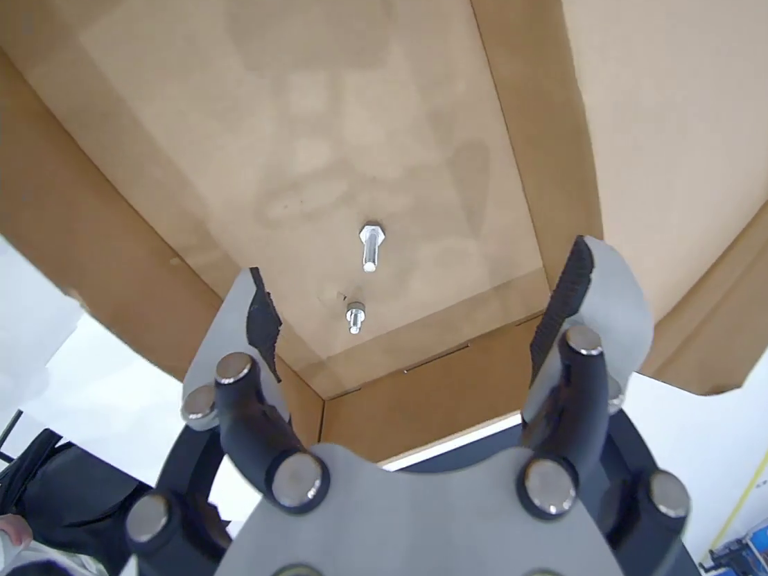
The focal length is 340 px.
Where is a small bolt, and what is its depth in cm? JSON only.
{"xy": [371, 236], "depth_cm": 19.7}
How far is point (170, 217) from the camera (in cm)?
18.3
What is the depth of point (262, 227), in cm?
19.2
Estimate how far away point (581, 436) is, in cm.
6.6
